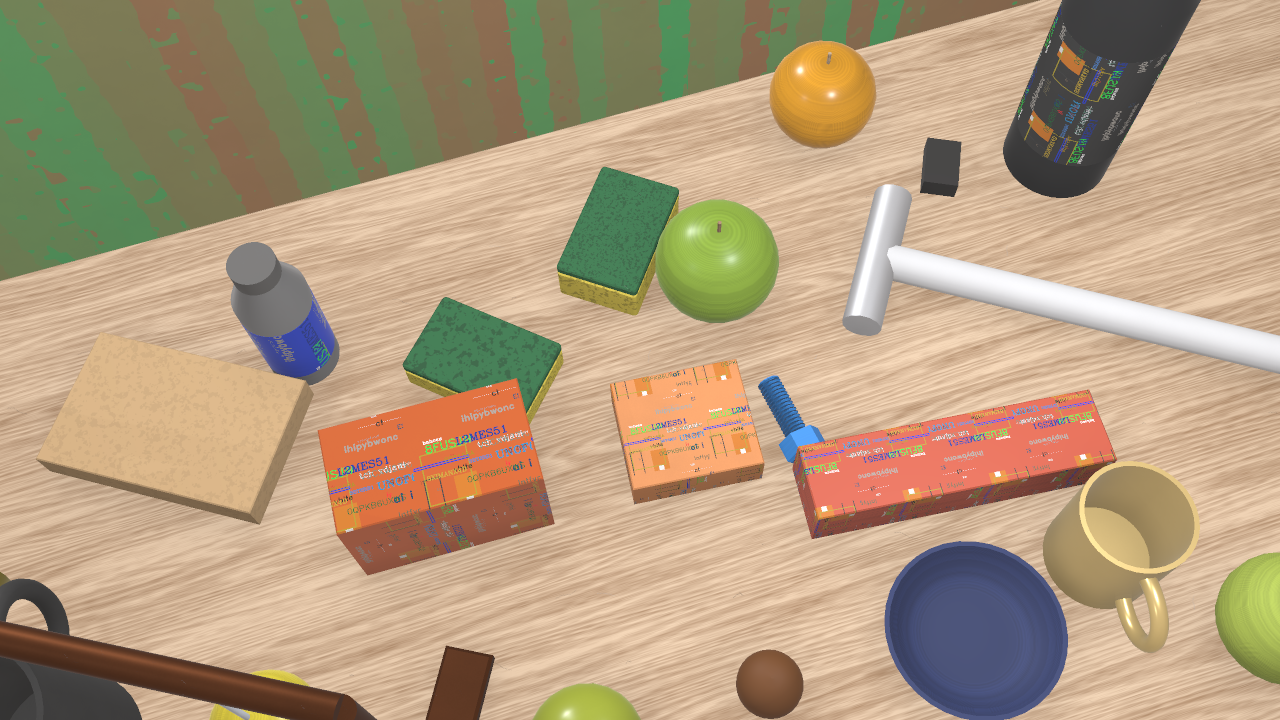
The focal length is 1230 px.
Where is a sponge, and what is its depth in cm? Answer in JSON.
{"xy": [617, 240], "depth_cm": 84.9}
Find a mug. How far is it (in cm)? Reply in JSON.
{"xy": [1132, 533], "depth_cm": 78.3}
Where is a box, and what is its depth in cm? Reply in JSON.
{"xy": [435, 477], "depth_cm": 72.3}
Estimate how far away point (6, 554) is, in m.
0.795
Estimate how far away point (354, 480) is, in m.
0.723
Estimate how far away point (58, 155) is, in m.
1.083
